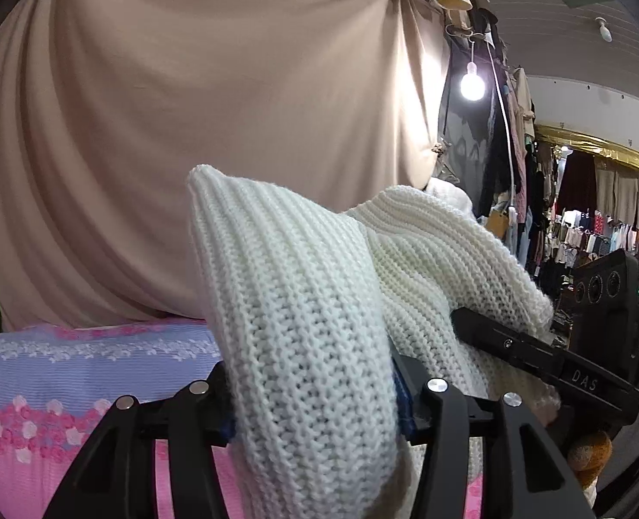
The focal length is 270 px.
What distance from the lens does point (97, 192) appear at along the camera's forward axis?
13.87 inches

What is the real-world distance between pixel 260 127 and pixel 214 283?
0.486 meters

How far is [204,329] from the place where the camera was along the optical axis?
22.97 inches

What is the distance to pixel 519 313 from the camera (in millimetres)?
110

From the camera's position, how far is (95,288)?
443 mm

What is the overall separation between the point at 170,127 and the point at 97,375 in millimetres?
473

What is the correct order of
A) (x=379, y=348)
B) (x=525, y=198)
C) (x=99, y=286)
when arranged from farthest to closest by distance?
(x=525, y=198) > (x=99, y=286) > (x=379, y=348)

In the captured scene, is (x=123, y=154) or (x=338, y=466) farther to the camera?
(x=123, y=154)

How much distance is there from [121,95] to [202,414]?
508 millimetres

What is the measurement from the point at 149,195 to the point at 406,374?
1.637ft

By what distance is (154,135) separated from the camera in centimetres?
37.0

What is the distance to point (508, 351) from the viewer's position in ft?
0.346

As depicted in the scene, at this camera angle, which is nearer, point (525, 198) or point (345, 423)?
point (345, 423)

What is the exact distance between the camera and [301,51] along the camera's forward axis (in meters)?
0.459

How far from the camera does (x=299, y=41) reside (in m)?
0.446

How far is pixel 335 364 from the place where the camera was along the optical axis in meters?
0.075

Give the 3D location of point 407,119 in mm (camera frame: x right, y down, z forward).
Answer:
(274, -438, 716)

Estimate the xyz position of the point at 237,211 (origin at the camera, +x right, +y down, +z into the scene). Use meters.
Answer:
(-0.032, -0.019, 0.100)

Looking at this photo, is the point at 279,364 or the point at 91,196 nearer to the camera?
the point at 279,364

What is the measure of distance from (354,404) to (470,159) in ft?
5.695

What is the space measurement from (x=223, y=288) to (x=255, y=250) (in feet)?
0.057

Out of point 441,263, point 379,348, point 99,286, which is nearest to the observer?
point 379,348

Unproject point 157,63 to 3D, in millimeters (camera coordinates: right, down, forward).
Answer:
(-282, -350, 308)
